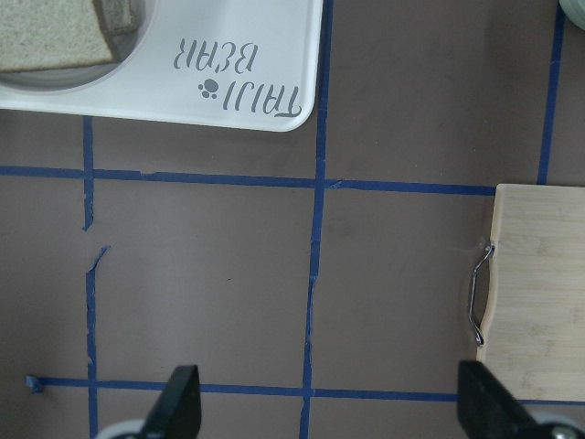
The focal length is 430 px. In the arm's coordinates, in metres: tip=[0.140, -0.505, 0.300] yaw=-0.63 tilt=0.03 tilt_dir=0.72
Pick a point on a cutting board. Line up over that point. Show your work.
Cutting board: at (533, 325)
Going straight down, the gripper lands at: (304, 250)
Error right in the image ≈ 0.246 m
Error up in the image ≈ -0.086 m
Image right, in the arm's axes = (cos(yaw), sin(yaw)) = (cos(-0.63), sin(-0.63)) = (0.808, -0.589)
Image up, in the arm's axes = (-sin(yaw), cos(yaw)) = (0.589, 0.808)
Move = error right · image right + error up · image up = 0.246 · (0.808, -0.589) + (-0.086) · (0.589, 0.808) = (0.148, -0.214) m
Goal = tip + move = (0.140, -0.505) + (0.148, -0.214) = (0.288, -0.719) m
Length of the move = √(0.148² + (-0.214)²) = 0.260 m
Lined up already (within 0.02 m)? 0.260 ≥ 0.02, so no
